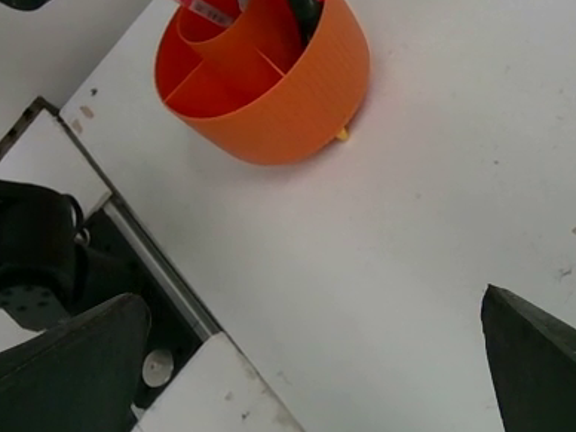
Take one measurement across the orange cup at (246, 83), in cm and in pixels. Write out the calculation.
Physical size ≈ 13.2 cm
Opposite edges: (193, 127), (345, 3)
Size in pixels = √((345 − 193)² + (127 − 3)²) = 196 px
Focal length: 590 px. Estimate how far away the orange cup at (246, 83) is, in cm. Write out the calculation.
Depth = focal length × physical size / size in pixels = 590 × 13.2 / 196 = 39.7 cm
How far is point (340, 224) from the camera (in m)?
0.424
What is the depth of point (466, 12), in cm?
44.1
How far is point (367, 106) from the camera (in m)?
0.452
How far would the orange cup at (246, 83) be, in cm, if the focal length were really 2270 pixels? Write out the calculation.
Depth = focal length × physical size / size in pixels = 2270 × 13.2 / 196 = 152.9 cm
